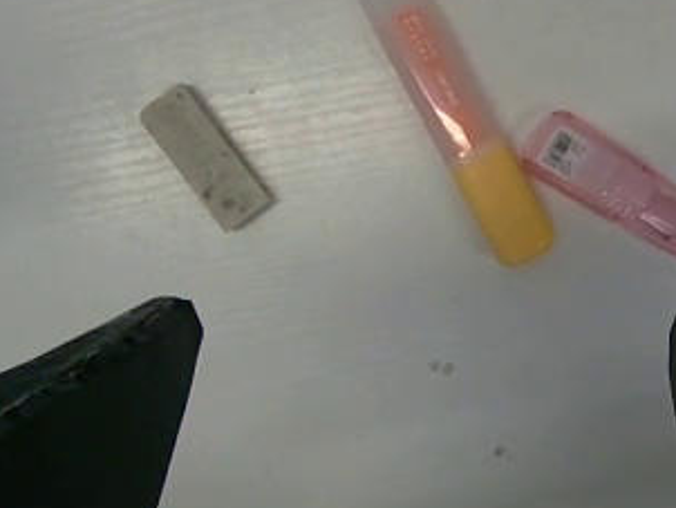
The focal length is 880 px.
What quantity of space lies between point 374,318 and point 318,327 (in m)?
0.022

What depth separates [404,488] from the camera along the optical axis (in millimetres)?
346

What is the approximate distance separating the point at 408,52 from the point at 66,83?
0.420ft

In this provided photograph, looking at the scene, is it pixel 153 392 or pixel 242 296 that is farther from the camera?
pixel 242 296

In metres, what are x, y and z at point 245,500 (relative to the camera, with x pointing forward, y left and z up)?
(0.352, 0.035, -0.095)

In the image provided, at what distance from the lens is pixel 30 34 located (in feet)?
1.114

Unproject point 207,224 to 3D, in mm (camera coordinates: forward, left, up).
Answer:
(341, 48, 11)

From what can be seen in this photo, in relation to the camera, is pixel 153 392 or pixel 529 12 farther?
pixel 529 12

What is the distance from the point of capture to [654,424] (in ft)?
1.094

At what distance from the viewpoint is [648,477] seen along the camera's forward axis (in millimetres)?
336

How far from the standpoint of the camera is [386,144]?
33.1cm

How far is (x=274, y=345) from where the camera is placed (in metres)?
0.344

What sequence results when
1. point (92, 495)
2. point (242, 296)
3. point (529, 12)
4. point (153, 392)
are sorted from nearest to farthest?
point (92, 495)
point (153, 392)
point (529, 12)
point (242, 296)

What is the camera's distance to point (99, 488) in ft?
0.392

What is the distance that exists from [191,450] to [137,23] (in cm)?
16.3

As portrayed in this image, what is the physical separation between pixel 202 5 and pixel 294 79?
0.141ft

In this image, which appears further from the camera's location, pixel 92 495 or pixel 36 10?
pixel 36 10

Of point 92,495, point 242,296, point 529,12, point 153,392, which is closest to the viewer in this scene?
point 92,495

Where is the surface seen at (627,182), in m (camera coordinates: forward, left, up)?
(0.313, -0.107, 0.026)

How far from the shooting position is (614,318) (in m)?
0.330

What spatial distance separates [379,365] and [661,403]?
11.1cm

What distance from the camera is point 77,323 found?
350 mm

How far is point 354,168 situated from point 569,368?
0.370 ft
